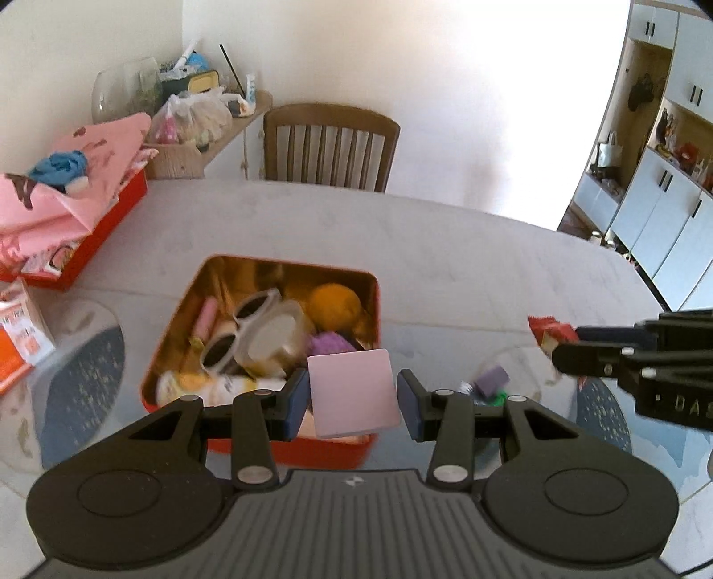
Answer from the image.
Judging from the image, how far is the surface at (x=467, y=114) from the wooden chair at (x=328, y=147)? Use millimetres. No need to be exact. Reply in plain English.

They're about 525 mm apart.

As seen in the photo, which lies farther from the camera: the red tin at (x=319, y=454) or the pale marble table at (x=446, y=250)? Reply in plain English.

The pale marble table sits farther back.

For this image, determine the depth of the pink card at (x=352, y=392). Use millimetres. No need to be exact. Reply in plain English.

The camera is 149 mm from the pink card at (x=352, y=392).

